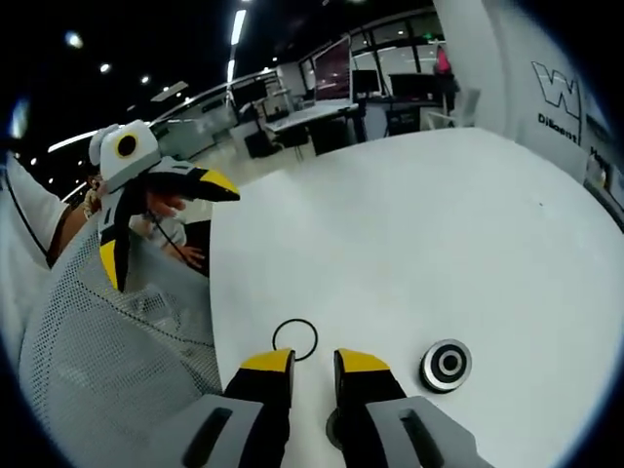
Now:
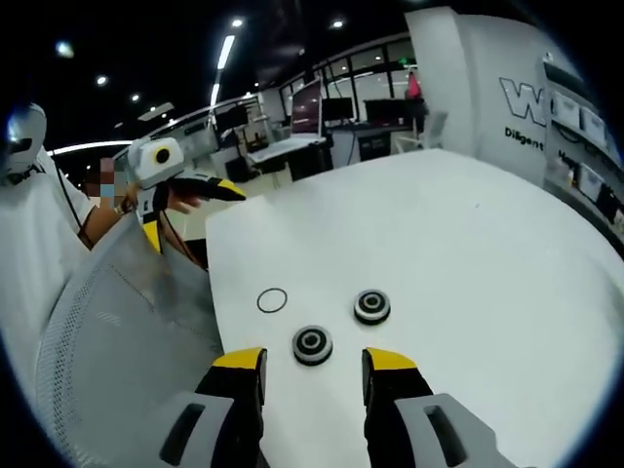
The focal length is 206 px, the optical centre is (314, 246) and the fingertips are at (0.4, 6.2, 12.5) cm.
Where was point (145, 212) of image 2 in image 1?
[105, 226]
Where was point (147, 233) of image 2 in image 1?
[102, 257]
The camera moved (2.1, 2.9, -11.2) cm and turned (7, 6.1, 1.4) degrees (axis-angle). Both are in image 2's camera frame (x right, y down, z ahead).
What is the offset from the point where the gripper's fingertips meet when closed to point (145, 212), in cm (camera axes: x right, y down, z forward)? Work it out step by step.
Same point in image 1: (105, 226)
Lens distortion: too large to triangulate
Depth by eye ≈ 20.0 cm
Right of the camera ≈ -22.1 cm
Down from the camera ≈ -4.6 cm
From the fingertips = (right, down, depth) - fingertips = (-22.1, -4.6, 20.0) - (0.4, 6.2, 12.5) = (-22.5, -10.8, 7.5) cm
Between the fingers? no
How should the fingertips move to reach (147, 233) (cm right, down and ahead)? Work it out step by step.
Same point in image 1: (102, 257)
Lens distortion: too large to triangulate
Depth by eye ≈ 18.3 cm
Right of the camera ≈ -19.6 cm
Down from the camera ≈ -1.6 cm
From the fingertips = (right, down, depth) - fingertips = (-19.6, -1.6, 18.3) - (0.4, 6.2, 12.5) = (-20.0, -7.8, 5.8) cm
Between the fingers? no
